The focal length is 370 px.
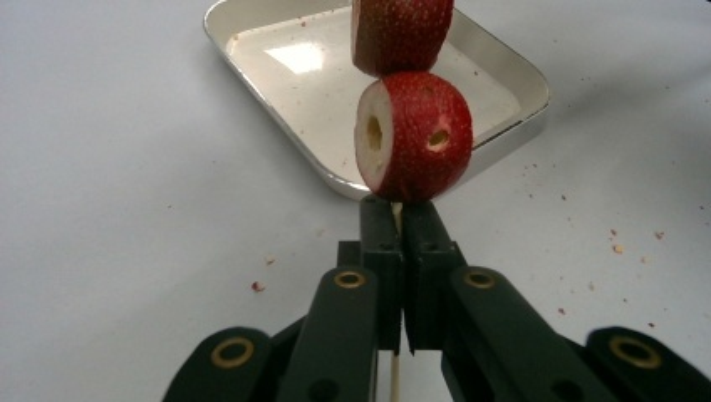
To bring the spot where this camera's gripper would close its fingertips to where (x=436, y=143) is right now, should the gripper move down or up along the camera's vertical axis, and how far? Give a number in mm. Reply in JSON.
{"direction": "up", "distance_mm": 20}

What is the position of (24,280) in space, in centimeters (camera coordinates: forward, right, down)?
(11.8, -10.8, 2.6)

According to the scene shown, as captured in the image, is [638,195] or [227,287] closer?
[227,287]

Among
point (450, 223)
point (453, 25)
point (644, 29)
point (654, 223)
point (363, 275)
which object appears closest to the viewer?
point (363, 275)

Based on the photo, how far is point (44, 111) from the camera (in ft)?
0.517

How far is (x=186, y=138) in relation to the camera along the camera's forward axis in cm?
16.2

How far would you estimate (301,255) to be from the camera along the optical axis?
139mm

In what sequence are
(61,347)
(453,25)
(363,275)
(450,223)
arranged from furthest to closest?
(453,25), (450,223), (61,347), (363,275)

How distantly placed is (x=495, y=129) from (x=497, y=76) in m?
0.048

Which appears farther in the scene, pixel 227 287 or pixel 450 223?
pixel 450 223

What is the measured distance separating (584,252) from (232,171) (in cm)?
16.0

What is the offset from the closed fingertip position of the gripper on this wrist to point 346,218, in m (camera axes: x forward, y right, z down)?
(0.038, -0.014, 0.000)

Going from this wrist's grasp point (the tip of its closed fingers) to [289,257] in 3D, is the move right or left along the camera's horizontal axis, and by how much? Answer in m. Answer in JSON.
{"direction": "left", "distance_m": 0.035}

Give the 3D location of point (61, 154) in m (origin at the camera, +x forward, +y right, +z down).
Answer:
(0.147, -0.120, -0.019)

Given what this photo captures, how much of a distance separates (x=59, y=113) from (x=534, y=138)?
0.766 ft

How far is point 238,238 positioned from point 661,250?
192 millimetres

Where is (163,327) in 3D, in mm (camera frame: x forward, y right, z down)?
(117, -62, 41)

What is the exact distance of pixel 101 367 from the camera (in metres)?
0.108

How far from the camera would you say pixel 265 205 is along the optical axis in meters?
0.149

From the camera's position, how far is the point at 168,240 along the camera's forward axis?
134 millimetres

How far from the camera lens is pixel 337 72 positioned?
0.656 ft

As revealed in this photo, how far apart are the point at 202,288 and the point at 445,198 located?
10.8 cm

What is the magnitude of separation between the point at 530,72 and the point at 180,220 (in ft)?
0.654

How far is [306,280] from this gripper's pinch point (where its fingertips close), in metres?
0.041

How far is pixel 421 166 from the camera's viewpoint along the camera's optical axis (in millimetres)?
83

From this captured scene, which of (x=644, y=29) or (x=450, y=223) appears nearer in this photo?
(x=450, y=223)

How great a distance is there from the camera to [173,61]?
18.9 centimetres
